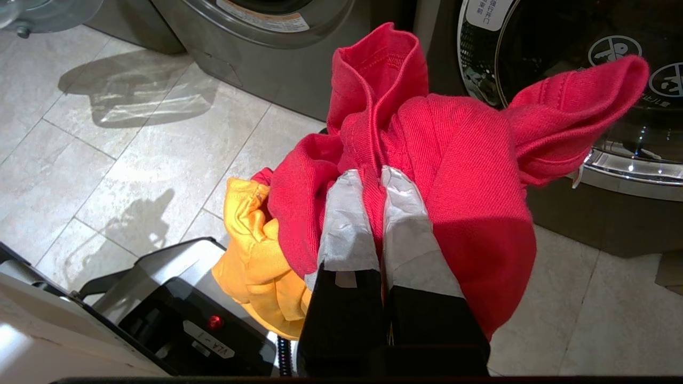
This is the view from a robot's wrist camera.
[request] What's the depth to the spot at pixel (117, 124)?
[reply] Somewhere near 108.5 cm.
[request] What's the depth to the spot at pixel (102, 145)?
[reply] Somewhere near 106.5 cm.
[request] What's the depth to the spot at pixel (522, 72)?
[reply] Somewhere near 49.4 cm.
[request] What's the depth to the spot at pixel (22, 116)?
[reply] Somewhere near 112.2 cm.
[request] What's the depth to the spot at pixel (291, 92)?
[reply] Somewhere near 94.3 cm.
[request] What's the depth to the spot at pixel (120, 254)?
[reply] Somewhere near 95.2 cm.
